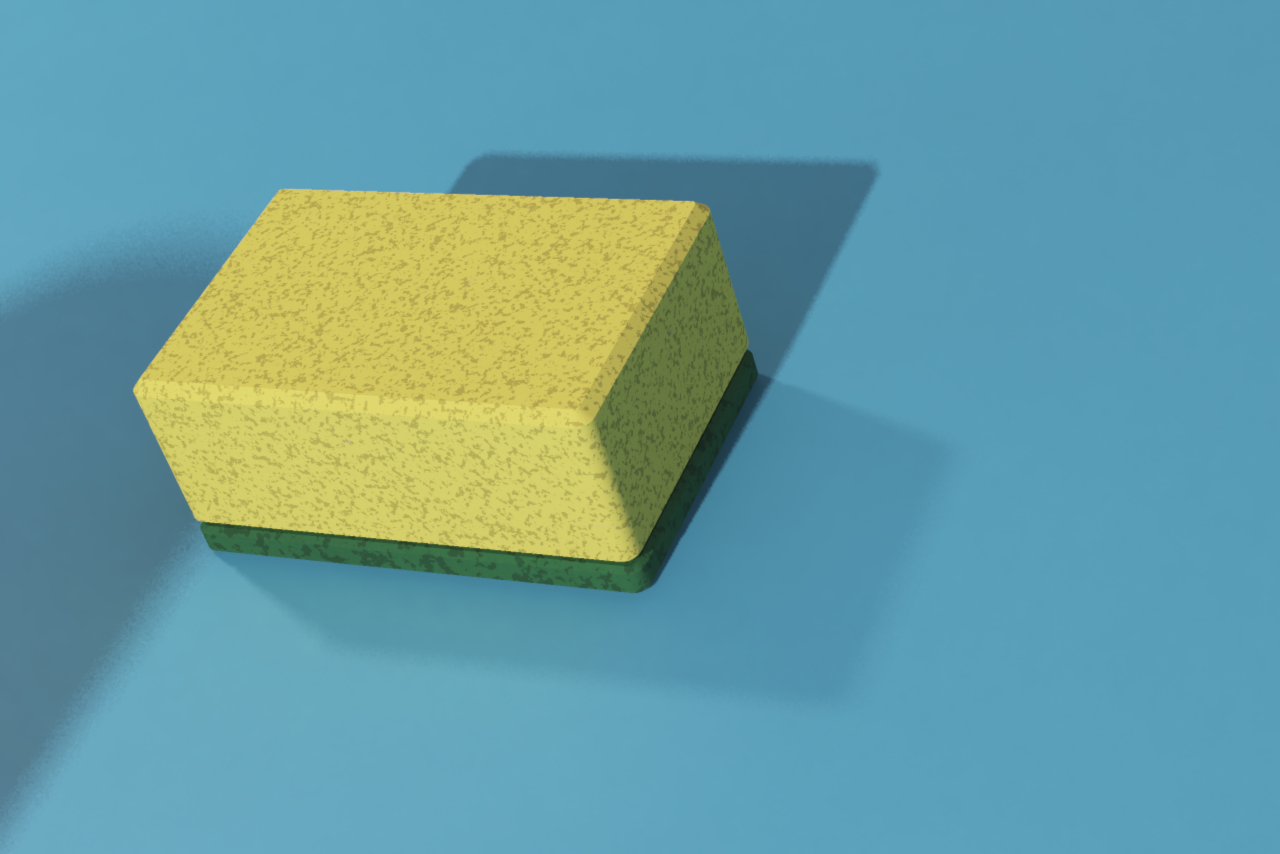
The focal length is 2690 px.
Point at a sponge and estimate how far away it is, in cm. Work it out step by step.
Position in the image: (456, 384)
Endpoints: (138, 381), (745, 399)
Apparent size = √((745 - 138)² + (399 - 381)²) = 607 px
True size ≈ 10.1 cm
Distance from the camera = focal length · true size / apparent size = 2690 · 10.1 / 607 = 44.8 cm
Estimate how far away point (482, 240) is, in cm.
44.6
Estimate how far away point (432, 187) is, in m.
0.534
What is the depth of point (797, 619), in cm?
41.5
